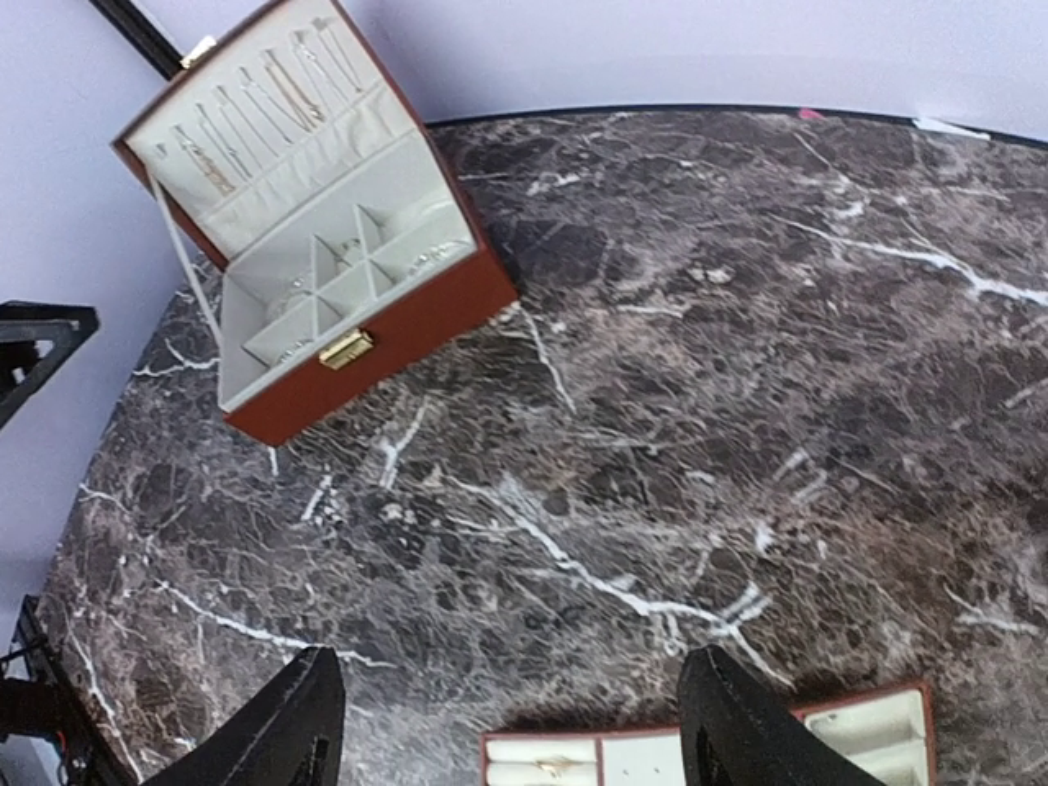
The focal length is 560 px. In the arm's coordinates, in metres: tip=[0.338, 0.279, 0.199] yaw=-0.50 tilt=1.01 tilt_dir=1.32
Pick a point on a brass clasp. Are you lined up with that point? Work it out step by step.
Brass clasp: at (346, 347)
Spot straight below the gripper: (658, 675)
Gap right in the picture ≈ -0.173 m
Gap up in the picture ≈ 0.206 m
Picture right, in the arm's axes = (cos(yaw), sin(yaw)) = (cos(-0.50), sin(-0.50)) = (0.878, -0.479)
Picture up, in the arm's axes = (-sin(yaw), cos(yaw)) = (0.479, 0.878)
Move = gap right × picture right + gap up × picture up = -0.173 × (0.878, -0.479) + 0.206 × (0.479, 0.878) = (-0.053, 0.264) m
Goal = tip + move = (0.338, 0.279) + (-0.053, 0.264) = (0.285, 0.543) m
Distance to move = √((-0.053)² + 0.264²) = 0.269 m
Lined up (within 0.02 m)? 0.269 ≥ 0.02, so no
